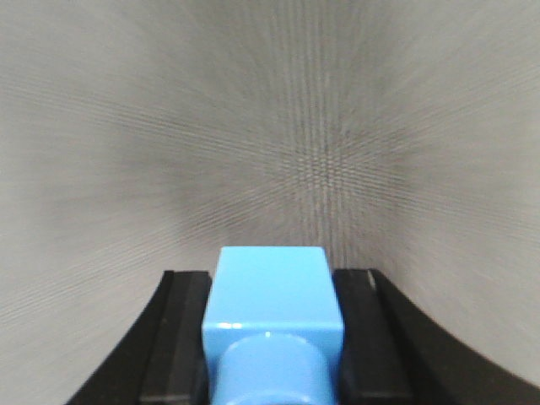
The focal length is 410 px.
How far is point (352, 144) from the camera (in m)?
0.137
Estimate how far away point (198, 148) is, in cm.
13.9
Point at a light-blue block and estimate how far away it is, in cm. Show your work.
Pixel: (272, 324)
Opposite edges: (202, 325), (342, 325)
Apparent size = 342 - 202 = 140 px
Physical size: about 2.8 cm
Depth = focal length * physical size / apparent size = 410 * 2.8 / 140 = 8.2 cm
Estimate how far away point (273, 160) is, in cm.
14.0
